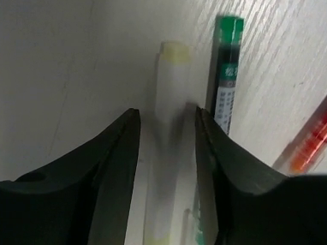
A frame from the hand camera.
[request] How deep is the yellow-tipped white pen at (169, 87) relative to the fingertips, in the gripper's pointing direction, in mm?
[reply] about 9 millimeters
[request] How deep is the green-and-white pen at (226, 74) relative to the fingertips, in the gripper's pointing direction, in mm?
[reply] about 8 millimeters
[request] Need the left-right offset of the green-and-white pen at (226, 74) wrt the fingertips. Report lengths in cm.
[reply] 2.5 centimeters right
